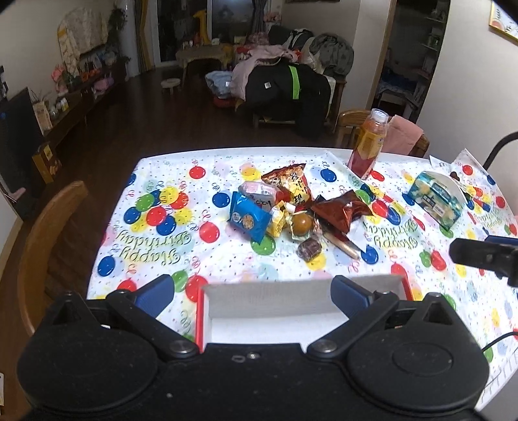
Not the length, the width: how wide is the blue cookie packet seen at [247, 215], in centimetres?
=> 5.1 centimetres
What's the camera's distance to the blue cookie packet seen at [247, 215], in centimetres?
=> 42.1 centimetres
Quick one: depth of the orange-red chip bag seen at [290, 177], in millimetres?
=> 471 millimetres
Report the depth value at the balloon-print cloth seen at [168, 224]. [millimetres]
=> 456 millimetres
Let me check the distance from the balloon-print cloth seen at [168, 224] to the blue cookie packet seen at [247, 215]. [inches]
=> 6.4 inches
